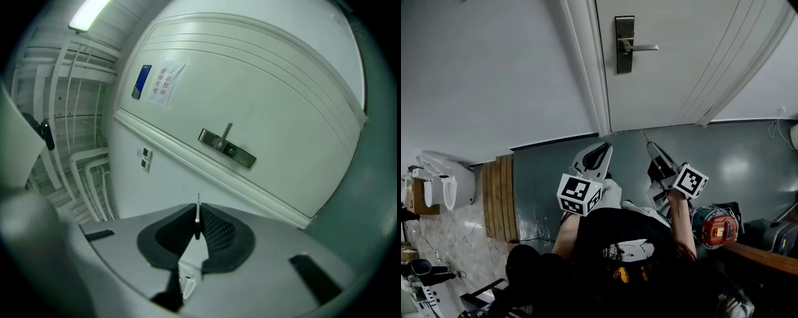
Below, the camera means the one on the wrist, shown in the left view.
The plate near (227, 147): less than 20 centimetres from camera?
no
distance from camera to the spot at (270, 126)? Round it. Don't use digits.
thirty-nine centimetres
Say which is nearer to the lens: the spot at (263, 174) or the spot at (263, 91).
the spot at (263, 91)
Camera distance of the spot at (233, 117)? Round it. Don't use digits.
forty-four centimetres
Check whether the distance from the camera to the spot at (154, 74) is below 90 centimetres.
yes
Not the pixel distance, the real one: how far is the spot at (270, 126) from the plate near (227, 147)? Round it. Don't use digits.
twenty-five centimetres
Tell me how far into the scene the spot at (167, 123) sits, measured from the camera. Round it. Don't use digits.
fifty-seven centimetres
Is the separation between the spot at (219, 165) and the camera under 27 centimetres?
no
